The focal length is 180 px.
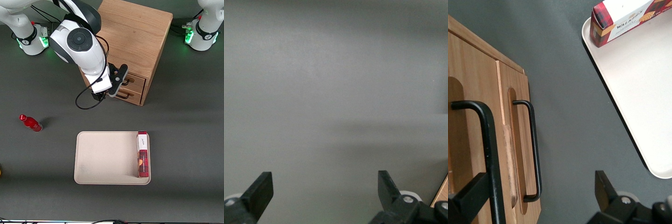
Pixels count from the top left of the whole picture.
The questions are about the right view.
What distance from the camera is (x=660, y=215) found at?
8.7cm

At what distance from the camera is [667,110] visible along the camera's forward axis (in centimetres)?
39.2

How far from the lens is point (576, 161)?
1.377 feet

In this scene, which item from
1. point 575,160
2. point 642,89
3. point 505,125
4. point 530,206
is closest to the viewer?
point 505,125

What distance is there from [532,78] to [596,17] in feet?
0.619

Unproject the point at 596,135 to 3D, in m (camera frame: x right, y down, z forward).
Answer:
(0.081, 0.055, 0.412)

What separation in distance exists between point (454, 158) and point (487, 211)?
78 mm

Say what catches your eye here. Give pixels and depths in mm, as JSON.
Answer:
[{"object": "identical black bar", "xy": [535, 154], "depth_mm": 293}]

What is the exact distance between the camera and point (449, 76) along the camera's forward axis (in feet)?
0.500

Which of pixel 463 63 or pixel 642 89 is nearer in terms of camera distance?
pixel 463 63

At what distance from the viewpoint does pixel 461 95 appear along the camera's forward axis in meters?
0.164

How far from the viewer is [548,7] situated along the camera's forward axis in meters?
0.406

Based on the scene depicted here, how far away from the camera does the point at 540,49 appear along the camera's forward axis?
1.355ft

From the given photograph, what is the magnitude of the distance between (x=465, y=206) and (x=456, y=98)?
94 mm

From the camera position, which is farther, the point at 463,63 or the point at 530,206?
the point at 530,206

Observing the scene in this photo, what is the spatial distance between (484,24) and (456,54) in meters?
0.314

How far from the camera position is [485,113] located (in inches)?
5.79

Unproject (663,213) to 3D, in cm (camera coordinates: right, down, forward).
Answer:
(4.9, 4.8, 8.7)
